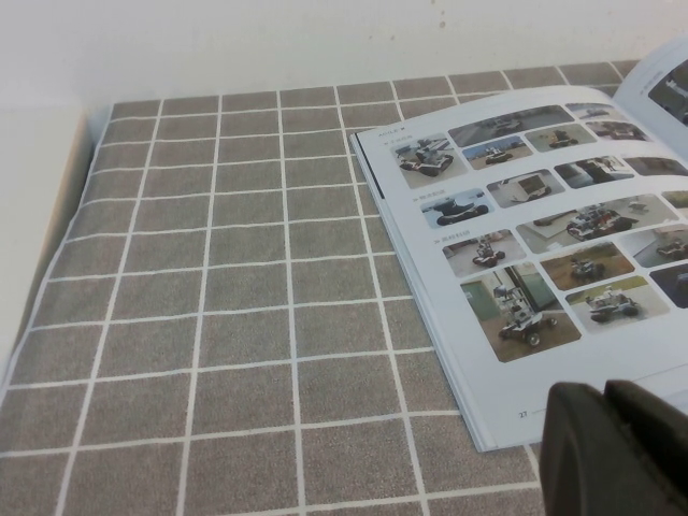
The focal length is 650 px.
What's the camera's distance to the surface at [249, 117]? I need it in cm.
Roughly 55.3 cm.
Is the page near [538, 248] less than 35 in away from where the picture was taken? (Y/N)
Y.
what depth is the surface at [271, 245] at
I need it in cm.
Roughly 41.8 cm.
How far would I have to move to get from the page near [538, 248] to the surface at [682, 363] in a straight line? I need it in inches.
Roughly 4.0 in.
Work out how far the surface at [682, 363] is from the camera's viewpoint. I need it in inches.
Roughly 12.0 in.
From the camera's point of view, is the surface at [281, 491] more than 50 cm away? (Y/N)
N.
